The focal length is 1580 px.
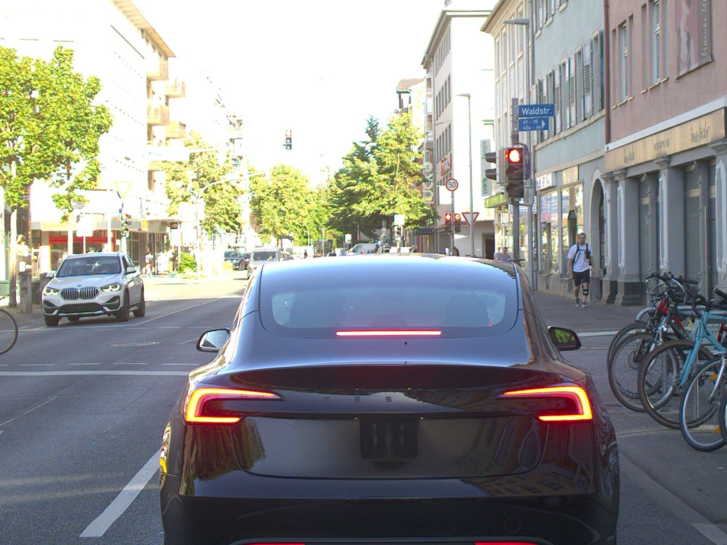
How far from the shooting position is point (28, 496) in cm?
970

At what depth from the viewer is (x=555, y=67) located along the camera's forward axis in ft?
173

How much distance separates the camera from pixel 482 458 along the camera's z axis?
5.74 metres

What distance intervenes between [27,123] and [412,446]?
40.0m

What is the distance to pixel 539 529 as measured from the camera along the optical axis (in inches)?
222

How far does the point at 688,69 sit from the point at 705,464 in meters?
21.9

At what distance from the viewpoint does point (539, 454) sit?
5662mm

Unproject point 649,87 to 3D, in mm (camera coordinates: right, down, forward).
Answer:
(6564, -4222, 36251)

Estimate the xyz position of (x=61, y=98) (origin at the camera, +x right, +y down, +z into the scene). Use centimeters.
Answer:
(-848, -484, 4454)

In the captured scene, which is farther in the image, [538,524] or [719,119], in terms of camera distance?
[719,119]

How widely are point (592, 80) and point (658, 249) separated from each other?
9184 millimetres

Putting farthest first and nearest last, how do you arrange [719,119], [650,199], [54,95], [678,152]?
[54,95] → [650,199] → [678,152] → [719,119]

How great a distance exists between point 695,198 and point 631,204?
22.1 feet

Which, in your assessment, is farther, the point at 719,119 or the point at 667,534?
the point at 719,119

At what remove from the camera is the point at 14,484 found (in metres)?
10.2

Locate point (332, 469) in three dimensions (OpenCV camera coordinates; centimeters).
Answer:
(-11, 71, 571)

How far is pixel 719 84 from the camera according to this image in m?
29.0

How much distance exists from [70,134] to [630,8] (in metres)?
16.0

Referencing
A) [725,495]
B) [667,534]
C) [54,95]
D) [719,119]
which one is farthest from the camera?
[54,95]

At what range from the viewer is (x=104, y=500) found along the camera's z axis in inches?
376

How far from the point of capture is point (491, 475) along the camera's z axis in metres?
5.67

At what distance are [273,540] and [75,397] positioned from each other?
10.6 metres

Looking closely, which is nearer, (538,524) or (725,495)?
(538,524)
